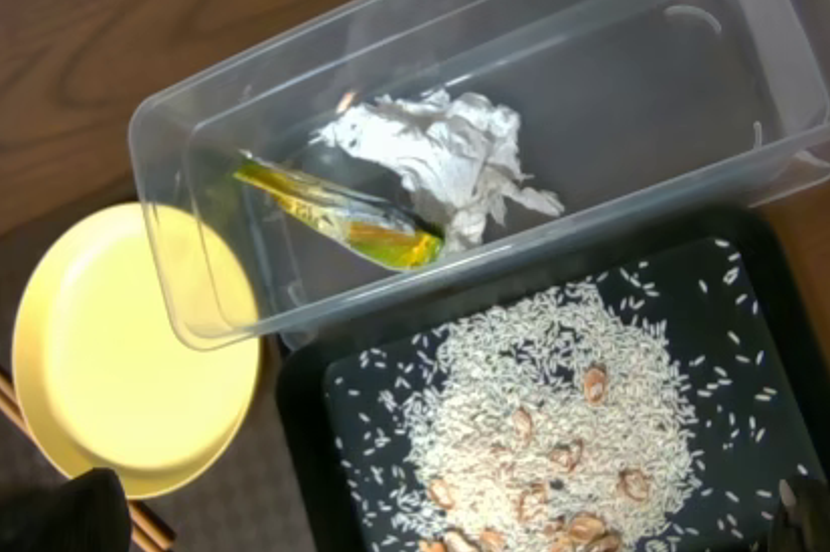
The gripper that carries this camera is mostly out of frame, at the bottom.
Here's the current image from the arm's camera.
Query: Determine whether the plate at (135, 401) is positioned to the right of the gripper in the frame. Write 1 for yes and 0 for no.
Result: 0
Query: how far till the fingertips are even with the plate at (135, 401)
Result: Around 28.5 centimetres.
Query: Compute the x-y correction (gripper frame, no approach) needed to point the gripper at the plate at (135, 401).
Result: Left: 20.3 centimetres / down: 17.2 centimetres.
